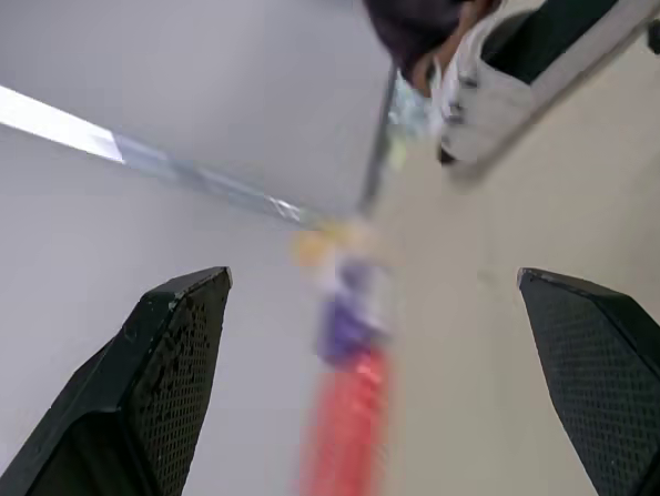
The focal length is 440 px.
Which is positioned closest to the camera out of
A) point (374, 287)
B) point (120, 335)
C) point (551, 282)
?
point (120, 335)

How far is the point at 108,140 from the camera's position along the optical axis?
89.1 centimetres

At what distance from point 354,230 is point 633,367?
23.65 inches

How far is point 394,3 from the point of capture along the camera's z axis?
86.4 cm

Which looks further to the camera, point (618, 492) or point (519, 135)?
point (519, 135)

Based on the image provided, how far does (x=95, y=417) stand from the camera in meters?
0.056

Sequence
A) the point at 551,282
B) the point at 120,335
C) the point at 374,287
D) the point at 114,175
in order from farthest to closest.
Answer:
the point at 114,175 > the point at 374,287 > the point at 551,282 > the point at 120,335

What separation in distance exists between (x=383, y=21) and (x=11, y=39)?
761mm

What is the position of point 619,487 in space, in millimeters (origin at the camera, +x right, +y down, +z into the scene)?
(44, 37, 65)

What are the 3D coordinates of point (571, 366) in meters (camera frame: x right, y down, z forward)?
(0.045, 0.022, 0.079)

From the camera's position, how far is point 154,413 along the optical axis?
63mm

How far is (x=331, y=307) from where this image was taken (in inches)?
23.67

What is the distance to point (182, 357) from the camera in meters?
0.072

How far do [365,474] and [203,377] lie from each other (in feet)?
1.383

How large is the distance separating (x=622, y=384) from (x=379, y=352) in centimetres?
51.1

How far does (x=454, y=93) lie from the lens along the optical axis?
0.382 metres

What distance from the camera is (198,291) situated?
79mm

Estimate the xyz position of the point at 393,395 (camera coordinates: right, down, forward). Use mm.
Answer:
(71, 165, 486)

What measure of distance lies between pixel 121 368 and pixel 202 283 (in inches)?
0.97

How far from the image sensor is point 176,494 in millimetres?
70

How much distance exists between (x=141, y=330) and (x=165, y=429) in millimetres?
16

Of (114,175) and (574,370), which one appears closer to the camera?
(574,370)

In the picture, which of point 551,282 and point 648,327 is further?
point 551,282
